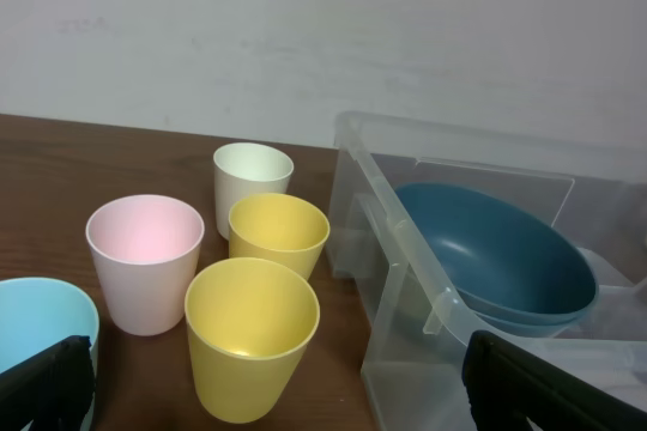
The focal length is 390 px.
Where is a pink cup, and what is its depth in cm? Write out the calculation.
Location: (144, 229)
Edge pixels: (145, 195), (145, 334)
Apparent size = 334 − 195 = 139 px
Real size ≈ 10.0 cm
Depth = focal length × real size ÷ apparent size = 390 × 10.0 ÷ 139 = 28.1 cm
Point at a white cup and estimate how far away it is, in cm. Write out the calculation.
Location: (253, 167)
Edge pixels: (214, 191), (285, 189)
Apparent size = √((285 − 214)² + (191 − 189)²) = 71 px
Real size ≈ 6.6 cm
Depth = focal length × real size ÷ apparent size = 390 × 6.6 ÷ 71 = 36.3 cm
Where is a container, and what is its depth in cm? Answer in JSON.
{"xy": [575, 183], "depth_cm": 42.4}
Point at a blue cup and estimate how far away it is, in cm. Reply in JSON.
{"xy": [17, 315], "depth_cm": 20.9}
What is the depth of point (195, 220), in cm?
27.9
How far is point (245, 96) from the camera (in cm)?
56.7
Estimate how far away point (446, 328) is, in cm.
18.0
